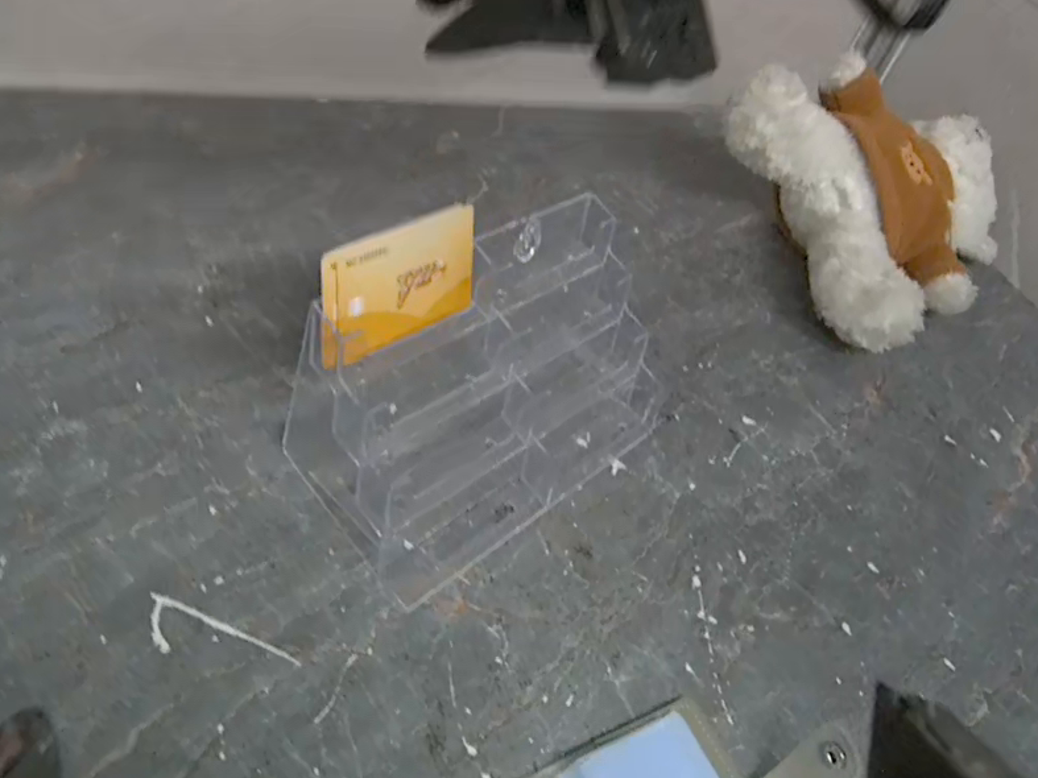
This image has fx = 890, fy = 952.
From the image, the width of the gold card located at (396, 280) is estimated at 50 mm.
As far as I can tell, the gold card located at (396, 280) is 423 mm from the camera.
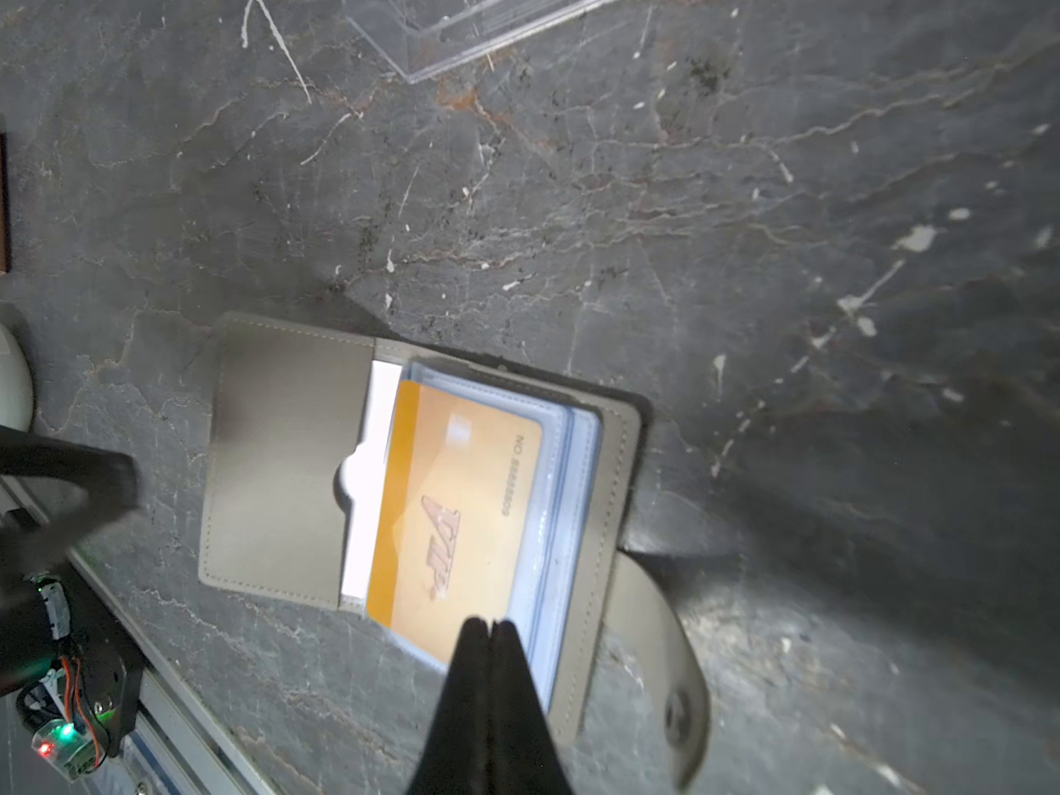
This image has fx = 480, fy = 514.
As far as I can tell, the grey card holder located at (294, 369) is 185 mm from the camera.
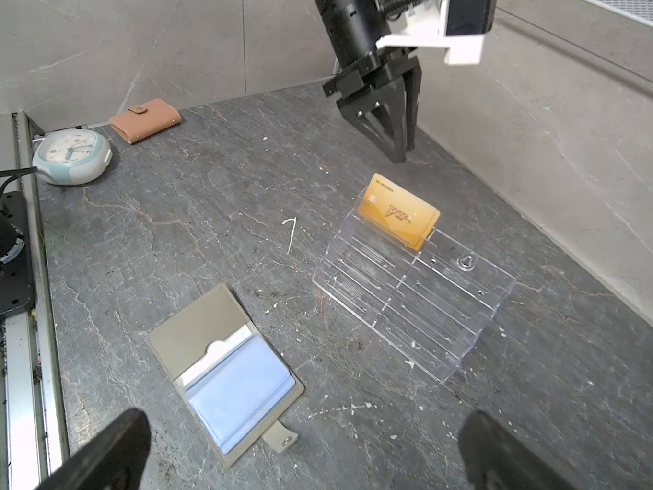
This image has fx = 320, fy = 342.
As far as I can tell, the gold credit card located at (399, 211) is 407 mm from the camera.
